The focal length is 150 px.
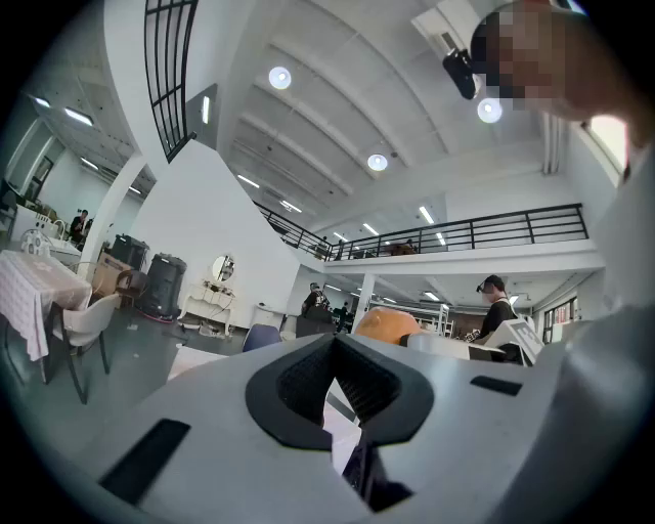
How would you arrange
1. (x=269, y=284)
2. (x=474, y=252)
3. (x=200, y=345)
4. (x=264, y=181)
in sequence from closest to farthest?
(x=200, y=345)
(x=474, y=252)
(x=269, y=284)
(x=264, y=181)

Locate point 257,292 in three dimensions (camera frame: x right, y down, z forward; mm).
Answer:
(-1623, 720, 3212)

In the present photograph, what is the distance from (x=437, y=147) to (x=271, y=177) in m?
6.70

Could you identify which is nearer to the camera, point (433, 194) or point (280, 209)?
point (433, 194)

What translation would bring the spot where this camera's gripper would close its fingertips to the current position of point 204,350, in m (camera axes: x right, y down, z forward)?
(-1.749, 1.200, 1.490)

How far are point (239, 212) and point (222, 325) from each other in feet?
8.02

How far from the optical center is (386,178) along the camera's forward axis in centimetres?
538.6

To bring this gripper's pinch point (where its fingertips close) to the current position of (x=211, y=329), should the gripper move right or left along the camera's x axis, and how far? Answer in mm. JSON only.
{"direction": "left", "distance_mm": 2108}

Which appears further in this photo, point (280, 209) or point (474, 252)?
point (280, 209)

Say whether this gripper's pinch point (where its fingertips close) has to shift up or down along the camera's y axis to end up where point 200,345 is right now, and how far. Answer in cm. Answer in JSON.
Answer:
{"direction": "down", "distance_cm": 117.5}

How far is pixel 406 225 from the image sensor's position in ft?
21.91

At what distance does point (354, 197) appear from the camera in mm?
6534

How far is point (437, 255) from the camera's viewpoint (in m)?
2.95

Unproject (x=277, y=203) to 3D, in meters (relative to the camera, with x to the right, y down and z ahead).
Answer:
(-2.883, -3.112, 7.955)

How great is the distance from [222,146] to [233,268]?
175.28 inches

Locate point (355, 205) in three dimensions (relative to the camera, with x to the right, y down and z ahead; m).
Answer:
(1.077, -2.354, 6.396)

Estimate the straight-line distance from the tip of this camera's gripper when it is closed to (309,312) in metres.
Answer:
1.84

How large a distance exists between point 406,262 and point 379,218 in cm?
382.2

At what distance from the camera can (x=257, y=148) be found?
5.02 metres

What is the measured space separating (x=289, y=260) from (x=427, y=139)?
17.496 ft

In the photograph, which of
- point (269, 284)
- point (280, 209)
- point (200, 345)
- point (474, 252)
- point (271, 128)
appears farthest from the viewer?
point (280, 209)

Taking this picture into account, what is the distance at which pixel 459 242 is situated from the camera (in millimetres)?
2985

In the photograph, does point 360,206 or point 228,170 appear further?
point 360,206

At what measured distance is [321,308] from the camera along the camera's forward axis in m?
1.90

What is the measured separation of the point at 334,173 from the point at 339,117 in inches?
91.67

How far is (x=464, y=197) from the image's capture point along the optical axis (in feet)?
10.21

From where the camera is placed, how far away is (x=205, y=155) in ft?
8.16
